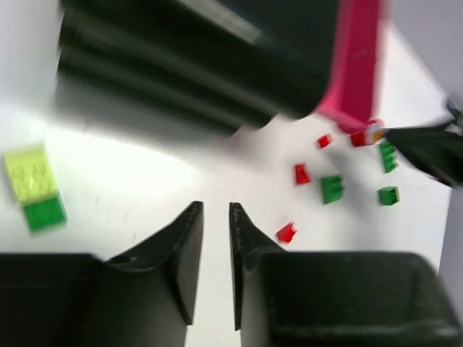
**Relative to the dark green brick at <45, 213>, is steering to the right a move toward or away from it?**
away from

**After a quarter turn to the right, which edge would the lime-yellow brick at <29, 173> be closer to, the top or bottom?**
top

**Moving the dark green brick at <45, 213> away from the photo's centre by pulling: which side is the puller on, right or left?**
left

